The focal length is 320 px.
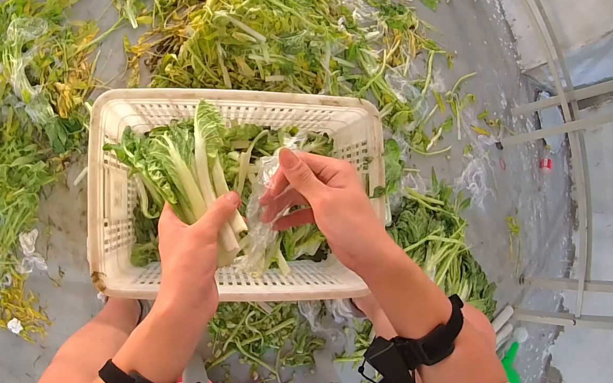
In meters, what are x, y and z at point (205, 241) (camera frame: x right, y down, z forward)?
(-0.092, 0.046, 0.284)

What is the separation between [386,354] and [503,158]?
3.739 feet

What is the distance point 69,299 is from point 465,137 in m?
1.380

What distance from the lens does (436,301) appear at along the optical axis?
0.290m

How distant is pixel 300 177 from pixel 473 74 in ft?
3.848

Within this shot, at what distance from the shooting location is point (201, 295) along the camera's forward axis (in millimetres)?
269

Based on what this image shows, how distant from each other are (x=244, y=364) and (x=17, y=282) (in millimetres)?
712

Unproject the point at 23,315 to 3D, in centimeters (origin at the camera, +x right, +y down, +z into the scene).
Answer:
(-79.9, 37.2, 61.1)

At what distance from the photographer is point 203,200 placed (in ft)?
1.046

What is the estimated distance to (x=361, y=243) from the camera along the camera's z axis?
0.289 m

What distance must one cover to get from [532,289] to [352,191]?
1374 mm

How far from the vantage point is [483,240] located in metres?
1.060

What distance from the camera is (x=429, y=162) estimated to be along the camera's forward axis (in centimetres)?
100.1

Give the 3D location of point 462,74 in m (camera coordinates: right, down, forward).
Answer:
(0.623, -0.439, 1.086)

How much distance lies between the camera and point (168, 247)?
0.922 feet

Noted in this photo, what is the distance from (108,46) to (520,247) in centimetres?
164.9

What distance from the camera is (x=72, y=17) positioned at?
0.690m

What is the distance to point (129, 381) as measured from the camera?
0.213 metres
